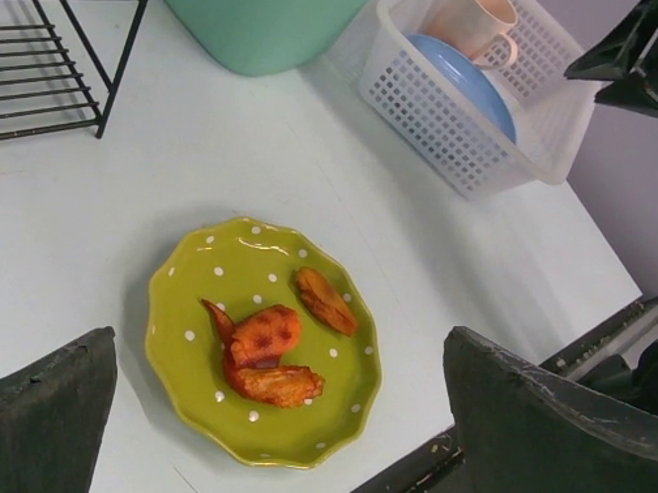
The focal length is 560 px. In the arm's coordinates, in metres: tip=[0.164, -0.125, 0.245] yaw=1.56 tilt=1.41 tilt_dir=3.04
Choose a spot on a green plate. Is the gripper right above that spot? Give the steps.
Green plate: pixel (233, 265)
Where the gripper would land: (97, 480)
Gap right in the image ≈ 0.078 m
Gap up in the image ≈ 0.167 m
Image right, in the arm's axes = (cos(yaw), sin(yaw)) = (cos(1.56), sin(1.56)) = (0.011, 1.000)
Image up, in the arm's axes = (-sin(yaw), cos(yaw)) = (-1.000, 0.011)
Move = gap right · image right + gap up · image up = 0.078 · (0.011, 1.000) + 0.167 · (-1.000, 0.011) = (-0.166, 0.080) m
New position = tip + move = (0.164, -0.125) + (-0.166, 0.080) = (-0.002, -0.045) m
Length of the move = √((-0.166)² + 0.080²) = 0.184 m
Lined up (within 0.02 m)? 0.184 ≥ 0.02, so no
